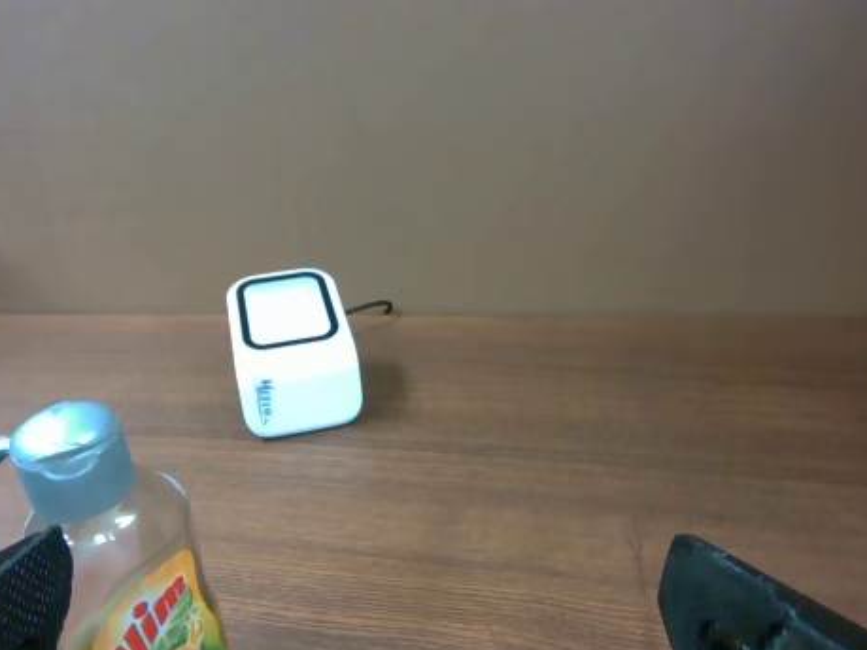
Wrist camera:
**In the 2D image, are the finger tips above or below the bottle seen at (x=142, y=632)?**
Above

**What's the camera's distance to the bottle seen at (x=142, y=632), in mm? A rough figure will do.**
Roughly 190 millimetres

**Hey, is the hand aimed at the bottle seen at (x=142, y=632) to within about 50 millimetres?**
No

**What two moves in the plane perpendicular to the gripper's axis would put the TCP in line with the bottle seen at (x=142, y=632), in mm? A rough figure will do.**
Left by 70 millimetres, down by 91 millimetres

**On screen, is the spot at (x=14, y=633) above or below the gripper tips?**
Below

